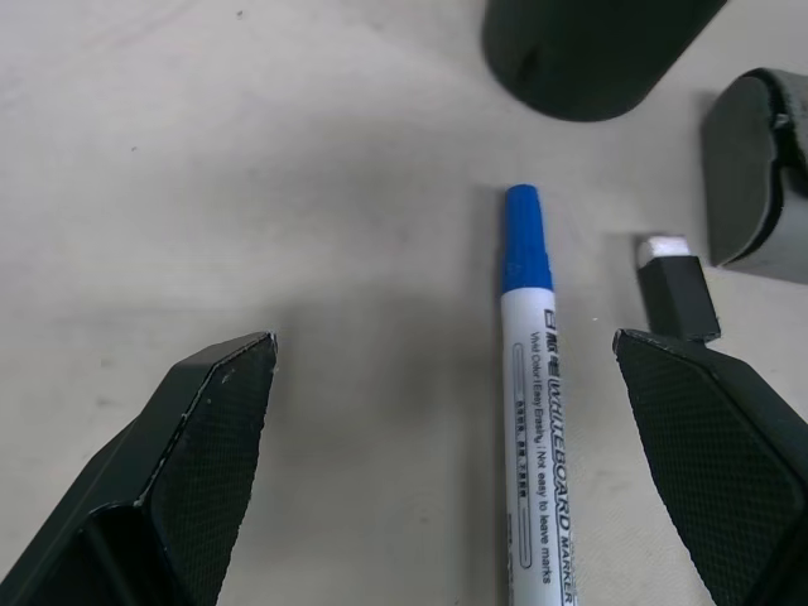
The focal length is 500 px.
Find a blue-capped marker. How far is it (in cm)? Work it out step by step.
Position in the image: (539, 529)
Edge pixels: (504, 397), (560, 394)
Apparent size = √((560 − 504)² + (397 − 394)²) = 56 px
Actual size ≈ 1.3 cm
Distance from the camera = focal length × actual size / apparent size = 500 × 1.3 / 56 = 11.6 cm
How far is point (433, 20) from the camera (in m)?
0.18
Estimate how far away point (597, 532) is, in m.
0.12
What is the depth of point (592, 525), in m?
0.12
